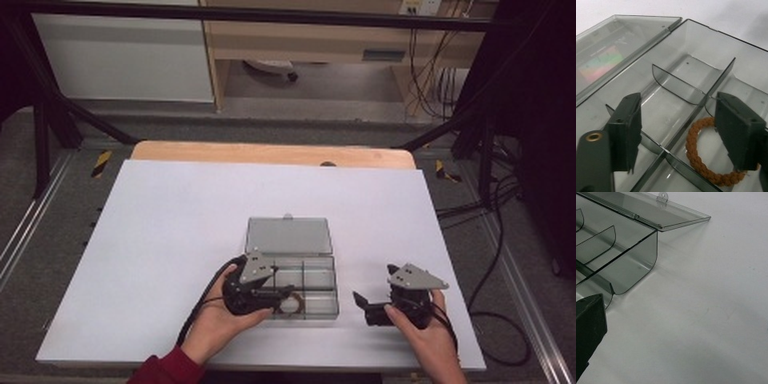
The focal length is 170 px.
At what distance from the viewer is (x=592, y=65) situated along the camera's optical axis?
19.5cm

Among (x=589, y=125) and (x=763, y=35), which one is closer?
(x=589, y=125)

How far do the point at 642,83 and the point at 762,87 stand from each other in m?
0.123

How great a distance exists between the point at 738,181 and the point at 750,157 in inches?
2.66

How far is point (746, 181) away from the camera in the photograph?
13.4cm

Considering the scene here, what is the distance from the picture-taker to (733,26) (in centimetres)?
25.9

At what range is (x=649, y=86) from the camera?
0.593 ft

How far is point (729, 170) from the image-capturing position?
136 millimetres

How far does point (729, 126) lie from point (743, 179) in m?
0.075

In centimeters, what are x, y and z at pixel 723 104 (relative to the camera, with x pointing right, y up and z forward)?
(2.6, -0.4, 9.0)

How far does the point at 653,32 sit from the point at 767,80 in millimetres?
153

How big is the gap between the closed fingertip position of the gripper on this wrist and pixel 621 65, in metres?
0.057

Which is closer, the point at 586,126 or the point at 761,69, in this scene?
the point at 586,126

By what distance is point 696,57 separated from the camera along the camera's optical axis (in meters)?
0.211

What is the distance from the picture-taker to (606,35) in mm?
229

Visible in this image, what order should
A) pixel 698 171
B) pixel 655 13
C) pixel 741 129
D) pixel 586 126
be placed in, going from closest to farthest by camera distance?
pixel 741 129 < pixel 698 171 < pixel 586 126 < pixel 655 13

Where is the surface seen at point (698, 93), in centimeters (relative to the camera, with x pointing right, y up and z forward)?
(2.3, 0.2, 15.2)

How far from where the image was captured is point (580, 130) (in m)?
0.145

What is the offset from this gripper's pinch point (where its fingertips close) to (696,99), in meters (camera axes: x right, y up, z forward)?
(0.022, 0.004, 0.060)

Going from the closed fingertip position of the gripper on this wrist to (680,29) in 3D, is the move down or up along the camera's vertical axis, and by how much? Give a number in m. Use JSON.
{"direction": "up", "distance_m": 0.075}

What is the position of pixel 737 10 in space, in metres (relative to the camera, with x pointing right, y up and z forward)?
(0.105, 0.140, 0.287)

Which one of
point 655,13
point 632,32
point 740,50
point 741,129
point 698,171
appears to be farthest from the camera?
point 655,13

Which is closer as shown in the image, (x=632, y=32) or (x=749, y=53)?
(x=749, y=53)

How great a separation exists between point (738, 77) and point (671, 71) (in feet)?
0.240

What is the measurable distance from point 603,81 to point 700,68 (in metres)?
0.115

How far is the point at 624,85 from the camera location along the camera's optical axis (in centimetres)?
14.7

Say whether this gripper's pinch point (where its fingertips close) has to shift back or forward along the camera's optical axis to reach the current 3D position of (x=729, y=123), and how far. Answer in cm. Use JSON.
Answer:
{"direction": "back", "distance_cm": 2.9}
